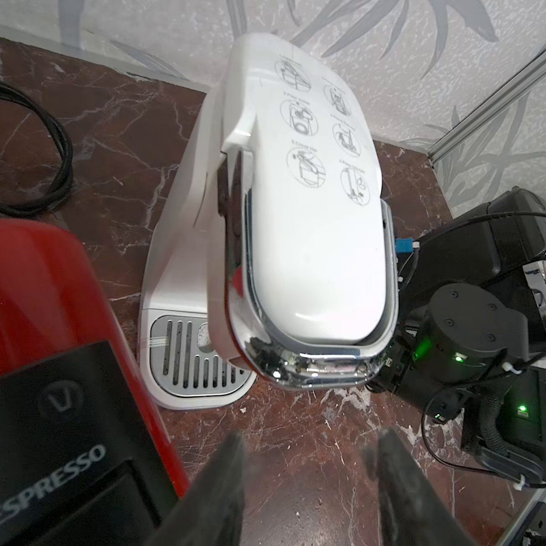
Question: How long is a straight line from the fingertips to the white coffee machine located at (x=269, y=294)? Answer in a sentence.
Answer: The gap from the gripper tips to the white coffee machine is around 5.8 cm.

